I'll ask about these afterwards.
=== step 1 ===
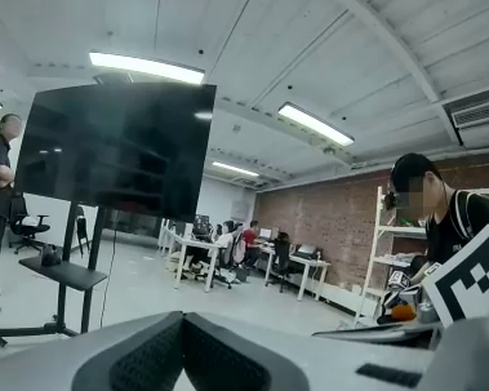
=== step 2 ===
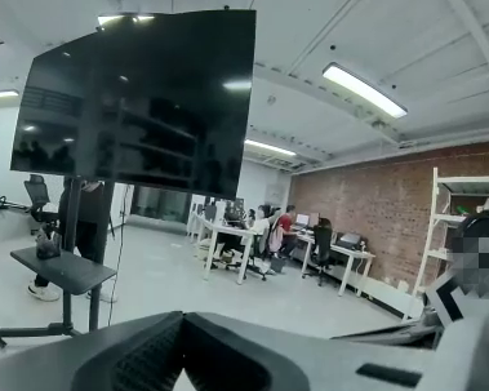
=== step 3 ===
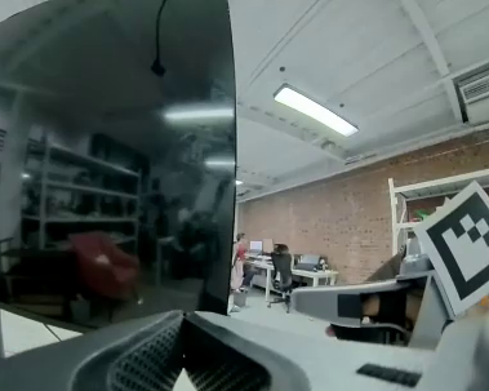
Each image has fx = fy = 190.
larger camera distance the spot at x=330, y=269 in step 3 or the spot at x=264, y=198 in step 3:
The spot at x=264, y=198 in step 3
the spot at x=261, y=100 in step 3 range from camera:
7.9 feet
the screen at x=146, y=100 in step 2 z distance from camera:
1.9 feet
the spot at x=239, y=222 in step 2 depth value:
8.6 feet
